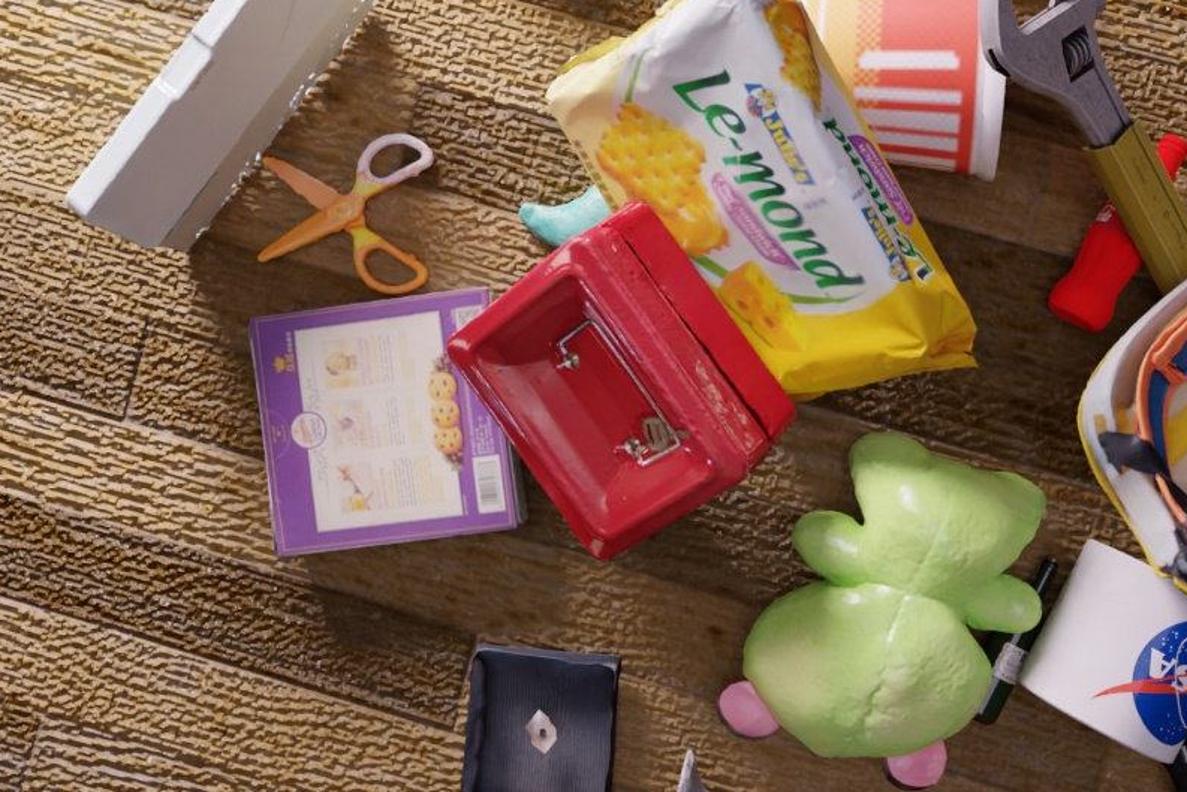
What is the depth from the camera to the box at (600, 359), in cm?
75.3
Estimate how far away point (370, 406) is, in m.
0.798
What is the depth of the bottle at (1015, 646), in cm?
79.8
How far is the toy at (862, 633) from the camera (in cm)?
76.9
